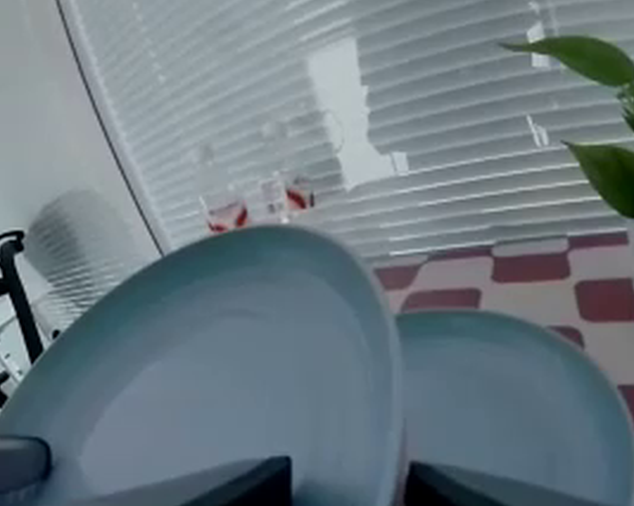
At what distance from the camera does the held plate seen at (217, 402) appear in mm? Tell me briefly.
Roughly 141 millimeters.
For this image, determine the depth of pixel (255, 352). Measure in mm. Answer in a sentence.
I'd estimate 146 millimeters.
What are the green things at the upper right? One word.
Leaves
Work out how far pixel (262, 407) is from the camera's viewpoint. Measure in mm. Tell me briefly.
Roughly 132 millimeters.
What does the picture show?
Two pale blue-green plates close to the camera, with a red and white checkered surface, window blinds and green leaves behind them.
Estimate how far from the lens pixel (319, 67) is. Measure in mm. Tell me briefly.
451 millimeters, roughly.
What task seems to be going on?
A gripper seems to be handling plates.
